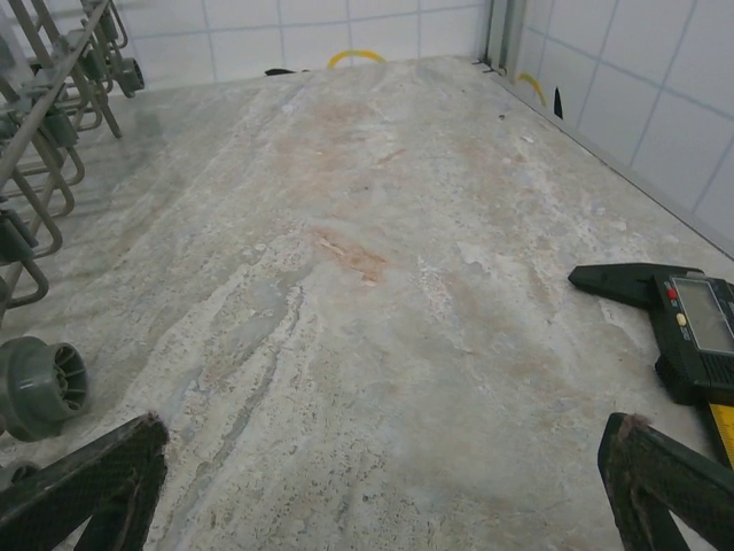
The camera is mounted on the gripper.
Which has more distance from the camera: pixel x=694, y=239 or pixel x=405, y=447? -> pixel x=694, y=239
Check the photo: how much farther is pixel x=186, y=387 than pixel x=272, y=494 in mm? -> 31
am i right that the black digital caliper seen at x=677, y=320 is further from camera than pixel x=359, y=96
(yes/no) -> no
